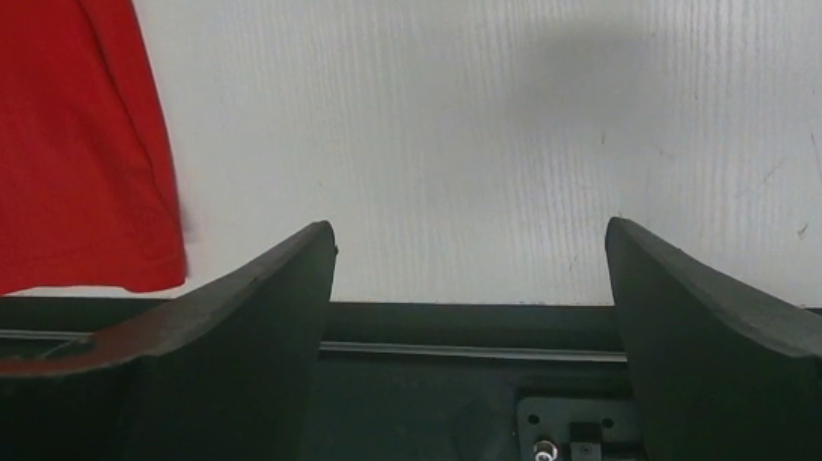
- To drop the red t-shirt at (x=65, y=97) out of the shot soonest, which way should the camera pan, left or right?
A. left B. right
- B
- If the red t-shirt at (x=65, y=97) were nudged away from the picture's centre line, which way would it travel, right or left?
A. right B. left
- B
